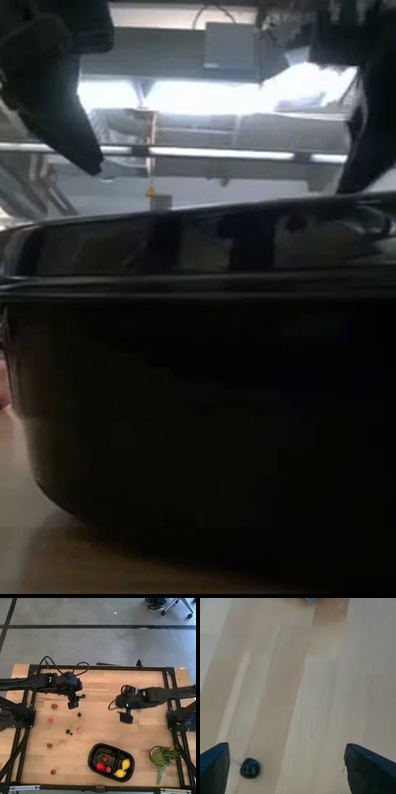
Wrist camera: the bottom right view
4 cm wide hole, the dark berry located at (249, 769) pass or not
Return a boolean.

true

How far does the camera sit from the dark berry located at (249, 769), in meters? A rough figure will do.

approx. 0.29 m

